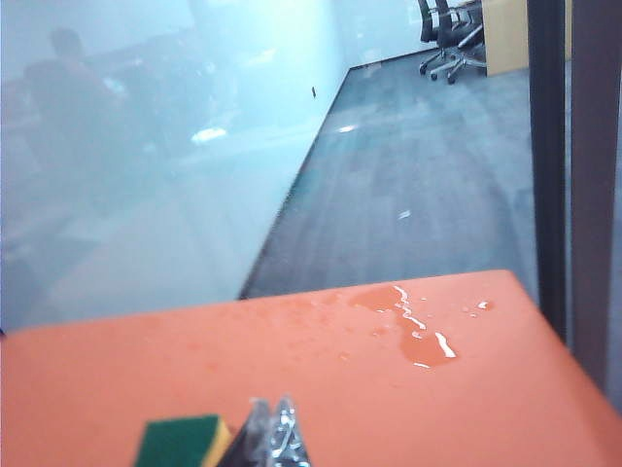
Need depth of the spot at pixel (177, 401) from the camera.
44.5 cm.

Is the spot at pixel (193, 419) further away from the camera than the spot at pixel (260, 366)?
No.

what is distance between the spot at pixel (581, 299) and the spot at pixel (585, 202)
10.8 cm.

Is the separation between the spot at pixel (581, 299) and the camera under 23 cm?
No.

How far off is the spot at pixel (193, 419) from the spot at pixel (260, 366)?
9.5 cm.

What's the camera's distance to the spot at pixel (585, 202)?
40.5 cm.

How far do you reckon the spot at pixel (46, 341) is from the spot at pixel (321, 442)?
45.1 cm.

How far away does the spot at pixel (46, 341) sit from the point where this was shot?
61.0 cm.

